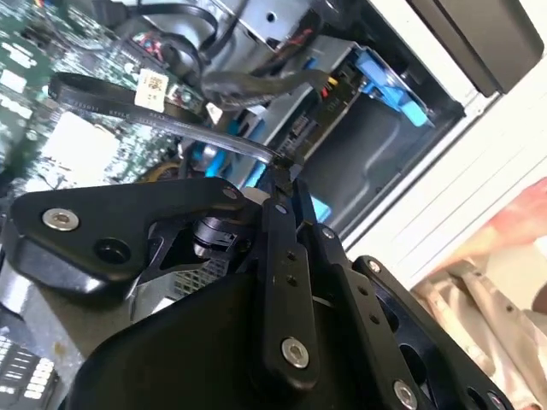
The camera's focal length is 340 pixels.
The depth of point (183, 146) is 24 cm.
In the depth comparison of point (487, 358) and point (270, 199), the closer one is point (270, 199).
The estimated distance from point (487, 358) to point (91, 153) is 66 cm.
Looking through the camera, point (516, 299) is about 76 cm away.
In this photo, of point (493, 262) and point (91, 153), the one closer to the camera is point (91, 153).
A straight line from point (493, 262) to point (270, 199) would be 86 cm long.
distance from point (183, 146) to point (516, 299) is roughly 85 cm
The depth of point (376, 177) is 21 cm.
